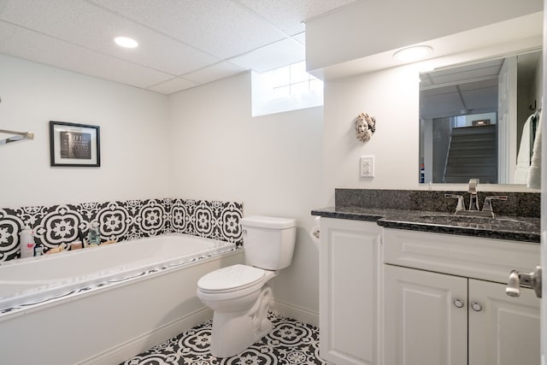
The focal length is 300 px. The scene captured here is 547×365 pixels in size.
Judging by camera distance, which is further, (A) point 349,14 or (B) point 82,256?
(B) point 82,256

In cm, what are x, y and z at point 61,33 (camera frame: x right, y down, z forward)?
(-139, -98, 196)

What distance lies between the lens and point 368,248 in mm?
1522

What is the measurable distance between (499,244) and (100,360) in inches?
87.5

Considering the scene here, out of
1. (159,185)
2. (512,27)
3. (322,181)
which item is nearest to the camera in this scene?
(512,27)

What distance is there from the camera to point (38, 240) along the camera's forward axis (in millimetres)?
2455

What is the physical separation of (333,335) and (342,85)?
1535 millimetres

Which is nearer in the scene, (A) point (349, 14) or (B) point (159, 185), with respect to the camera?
(A) point (349, 14)

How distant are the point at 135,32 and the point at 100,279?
1.62 metres

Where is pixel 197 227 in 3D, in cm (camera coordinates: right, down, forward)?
(-80, 48, 316)

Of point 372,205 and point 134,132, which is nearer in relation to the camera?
point 372,205

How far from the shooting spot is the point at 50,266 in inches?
92.2

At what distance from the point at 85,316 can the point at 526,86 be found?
2.70 meters

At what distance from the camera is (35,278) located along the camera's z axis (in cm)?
225

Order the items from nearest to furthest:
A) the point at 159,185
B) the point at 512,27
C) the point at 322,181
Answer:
the point at 512,27
the point at 322,181
the point at 159,185

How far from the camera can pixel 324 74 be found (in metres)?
1.94

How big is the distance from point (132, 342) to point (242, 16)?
7.24ft

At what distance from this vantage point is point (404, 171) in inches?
70.5

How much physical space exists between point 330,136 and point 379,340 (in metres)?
1.24

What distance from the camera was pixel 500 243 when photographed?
1139 millimetres

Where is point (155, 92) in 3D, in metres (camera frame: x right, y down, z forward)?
(-1.32, -1.00, 3.32)

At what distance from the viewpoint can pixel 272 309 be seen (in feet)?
8.60

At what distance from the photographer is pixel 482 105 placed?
5.24ft
